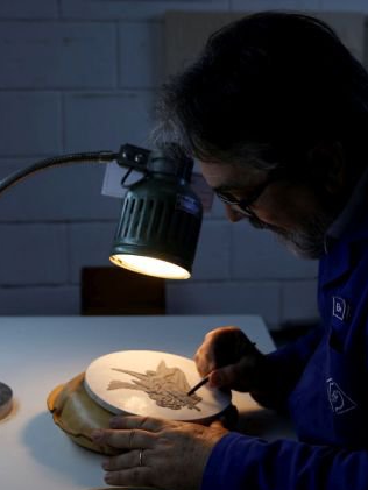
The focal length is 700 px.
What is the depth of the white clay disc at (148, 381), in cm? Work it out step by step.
Edge pixels: (83, 377), (231, 395)
Physical span ≈ 25.7 cm
Apparent span = sqrt((231 - 83)^2 + (395 - 377)^2) = 149 px
Distance = focal length * physical span / apparent span = 700 * 25.7 / 149 = 120.7 cm
